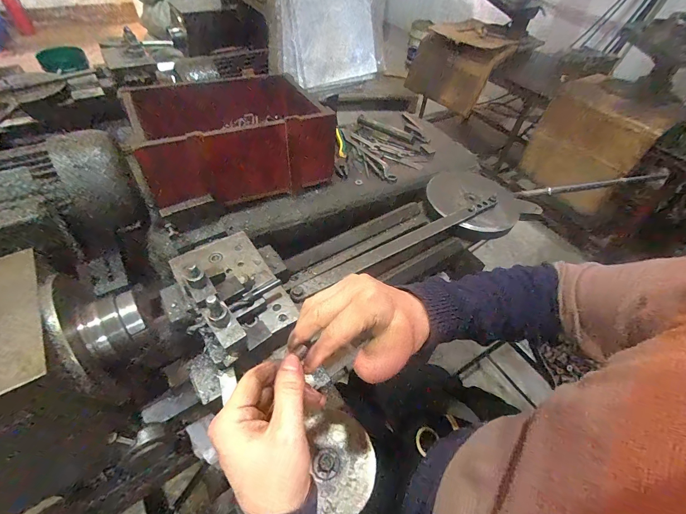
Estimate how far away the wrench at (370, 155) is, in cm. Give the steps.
Opposite edges: (340, 128), (392, 182)
Physical size across the line of sight: about 18.8 cm
Apparent size = sqrt((392 - 340)^2 + (182 - 128)^2) = 75 px
Focal length: about 320 px
Distance = focal length * physical size / apparent size = 320 * 18.8 / 75 = 80.2 cm
